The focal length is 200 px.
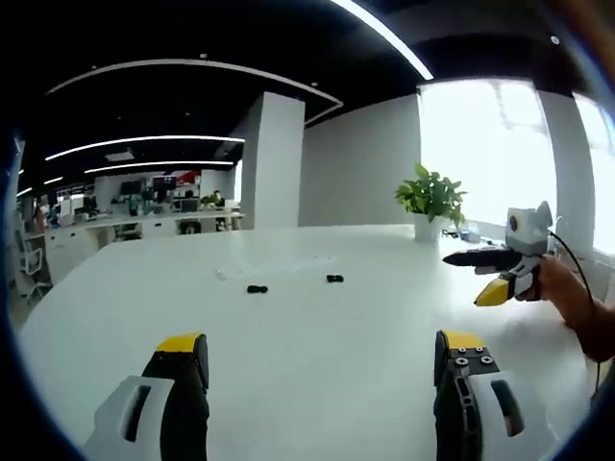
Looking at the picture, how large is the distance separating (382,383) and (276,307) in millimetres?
173

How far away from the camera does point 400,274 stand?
420mm

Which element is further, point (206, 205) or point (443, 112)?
point (206, 205)

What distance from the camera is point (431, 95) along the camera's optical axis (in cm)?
179.4

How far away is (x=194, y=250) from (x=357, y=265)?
465 millimetres

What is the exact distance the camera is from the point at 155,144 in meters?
3.387

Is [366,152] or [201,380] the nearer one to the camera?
[201,380]

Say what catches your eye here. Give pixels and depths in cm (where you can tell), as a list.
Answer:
- potted plant (431, 200): 77.4 cm
- flat clear sheet (274, 266)
- white table (317, 327): 22.5 cm
- white pillar (274, 158): 253.5 cm

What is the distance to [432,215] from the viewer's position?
763 millimetres

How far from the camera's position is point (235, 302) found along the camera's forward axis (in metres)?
0.268

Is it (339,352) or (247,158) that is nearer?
(339,352)

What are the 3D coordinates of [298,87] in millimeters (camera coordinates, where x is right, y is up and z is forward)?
(-270, 2244, 2316)

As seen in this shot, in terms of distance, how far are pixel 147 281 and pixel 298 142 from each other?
2841mm

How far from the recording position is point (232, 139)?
4.202 m

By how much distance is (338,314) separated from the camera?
0.256m

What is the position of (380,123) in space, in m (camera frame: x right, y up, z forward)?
(0.879, 1.667, 2.395)

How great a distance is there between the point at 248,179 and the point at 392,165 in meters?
1.959

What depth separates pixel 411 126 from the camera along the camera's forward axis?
207.5cm
